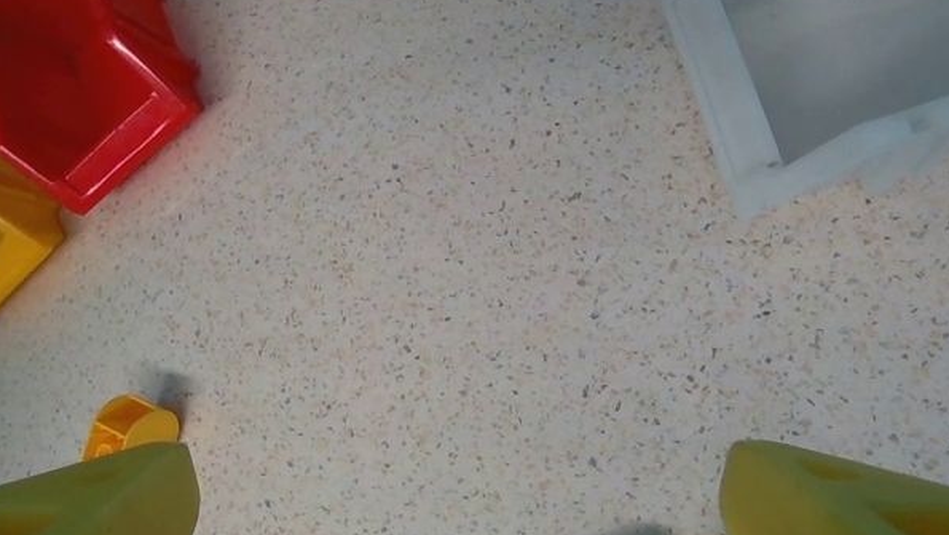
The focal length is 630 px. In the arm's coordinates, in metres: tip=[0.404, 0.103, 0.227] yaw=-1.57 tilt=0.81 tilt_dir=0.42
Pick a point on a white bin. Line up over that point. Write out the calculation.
White bin: pixel (723, 90)
Spot straight below the gripper: (643, 426)
Offset right in the picture ≈ 0.051 m
Offset up in the picture ≈ 0.137 m
Picture right, in the arm's axes = (cos(yaw), sin(yaw)) = (cos(-1.57), sin(-1.57)) = (0.001, -1.000)
Picture up, in the arm's axes = (-sin(yaw), cos(yaw)) = (1.000, 0.001)
Move = offset right * picture right + offset up * picture up = 0.051 * (0.001, -1.000) + 0.137 * (1.000, 0.001) = (0.137, -0.051) m
Target = tip + move = (0.404, 0.103) + (0.137, -0.051) = (0.541, 0.052) m
Length of the move = sqrt(0.137^2 + (-0.051)^2) = 0.146 m
Already lined up (within 0.02 m)? 0.146 >= 0.02, so no
